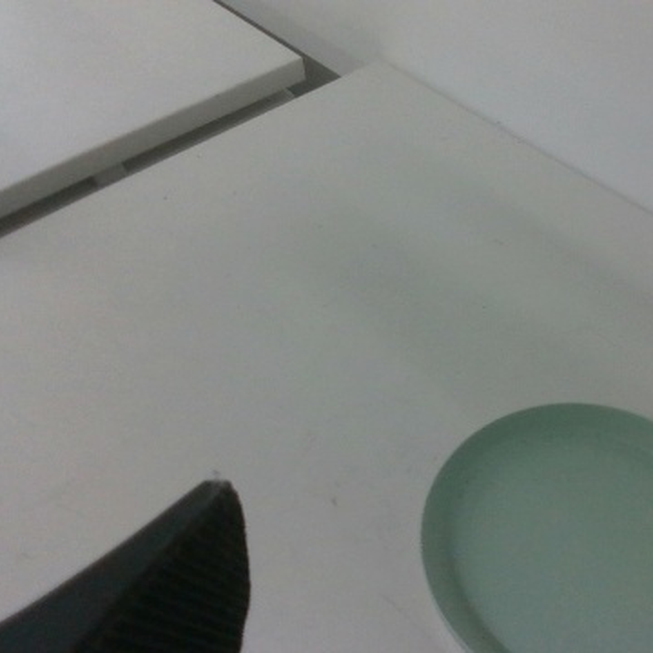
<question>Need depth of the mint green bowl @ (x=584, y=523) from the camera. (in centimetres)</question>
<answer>approximately 48.8cm</answer>
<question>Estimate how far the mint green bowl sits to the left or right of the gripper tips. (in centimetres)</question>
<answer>7.3cm right</answer>
